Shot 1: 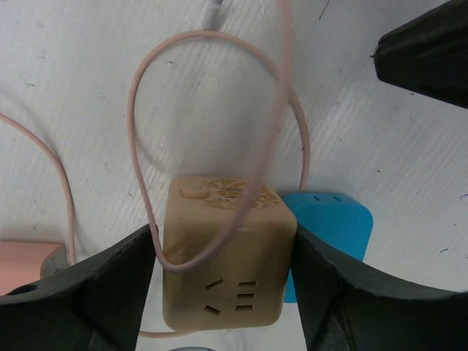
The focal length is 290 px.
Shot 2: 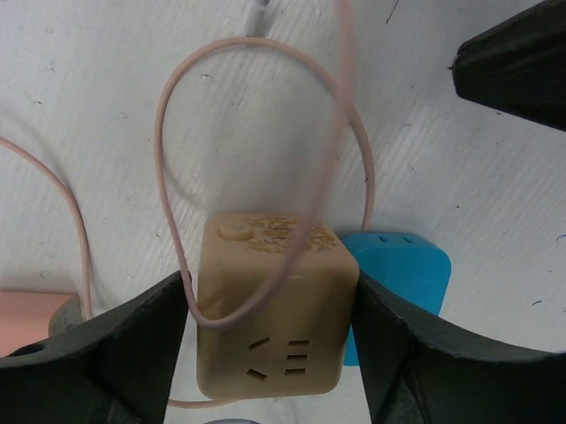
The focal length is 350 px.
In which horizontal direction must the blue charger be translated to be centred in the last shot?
left

